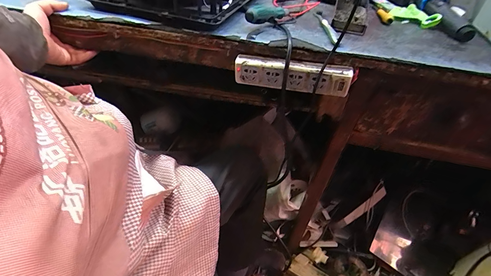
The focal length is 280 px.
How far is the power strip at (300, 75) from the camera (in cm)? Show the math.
Edges: (234, 69), (351, 82)
True size ≈ 22.0 cm
Size in the image = √((351 - 234)² + (82 - 69)²) = 118 px
Distance = focal length × true size / size in the image = 280 × 22.0 / 118 = 52.2 cm
